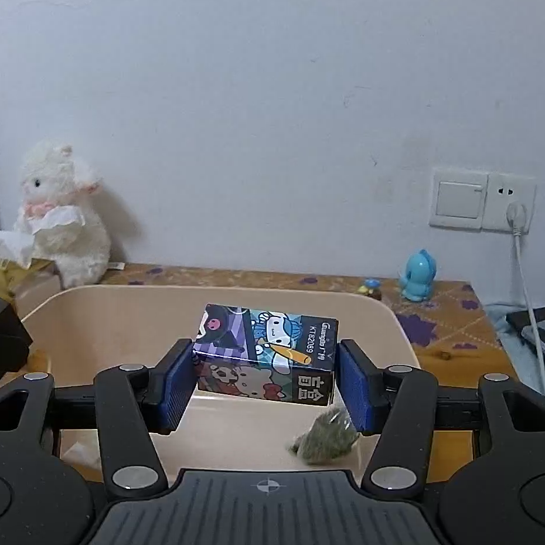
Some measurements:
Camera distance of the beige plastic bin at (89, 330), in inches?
15.4 inches
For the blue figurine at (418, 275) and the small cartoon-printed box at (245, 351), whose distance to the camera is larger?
the blue figurine
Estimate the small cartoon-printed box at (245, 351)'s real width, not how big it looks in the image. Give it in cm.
2.9 centimetres
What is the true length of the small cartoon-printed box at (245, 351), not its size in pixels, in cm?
4.4 centimetres
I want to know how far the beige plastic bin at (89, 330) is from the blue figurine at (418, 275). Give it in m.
0.433 metres
